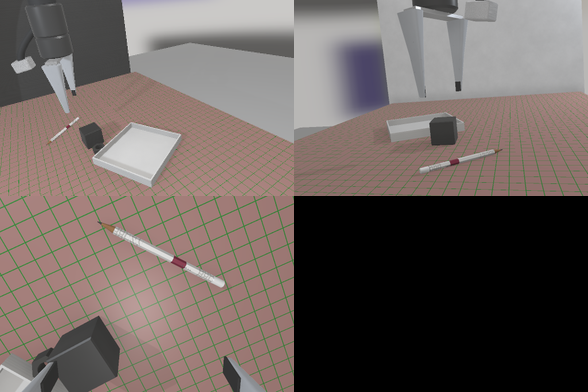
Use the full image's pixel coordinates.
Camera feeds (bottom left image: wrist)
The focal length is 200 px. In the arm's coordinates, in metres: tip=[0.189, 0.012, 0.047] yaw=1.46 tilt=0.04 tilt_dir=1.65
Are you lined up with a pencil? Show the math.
Pencil: pixel (164, 254)
Going straight down, the gripper lands at: (136, 302)
Gap right in the picture: about 0.026 m
Gap up in the picture: about 0.047 m
Picture right, in the arm's axes = (cos(yaw), sin(yaw)) = (cos(1.46), sin(1.46)) = (0.111, 0.994)
Picture up, in the arm's axes = (-sin(yaw), cos(yaw)) = (-0.994, 0.111)
Move = gap right * picture right + gap up * picture up = 0.026 * (0.111, 0.994) + 0.047 * (-0.994, 0.111) = (-0.044, 0.031) m
Target = tip + move = (0.189, 0.012) + (-0.044, 0.031) = (0.145, 0.043) m
Length of the move = sqrt((-0.044)^2 + 0.031^2) = 0.054 m
Lined up (within 0.02 m)? 0.054 >= 0.02, so no
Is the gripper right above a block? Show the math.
Block: pixel (86, 357)
Going straight down, the gripper lands at: (136, 302)
Gap right in the picture: about -0.041 m
Gap up in the picture: about -0.029 m
Picture right, in the arm's axes = (cos(yaw), sin(yaw)) = (cos(1.46), sin(1.46)) = (0.111, 0.994)
Picture up, in the arm's axes = (-sin(yaw), cos(yaw)) = (-0.994, 0.111)
Move = gap right * picture right + gap up * picture up = -0.041 * (0.111, 0.994) + (-0.029) * (-0.994, 0.111) = (0.024, -0.044) m
Target = tip + move = (0.189, 0.012) + (0.024, -0.044) = (0.213, -0.032) m
Length of the move = sqrt(0.024^2 + (-0.044)^2) = 0.050 m
Lined up (within 0.02 m)? 0.050 >= 0.02, so no
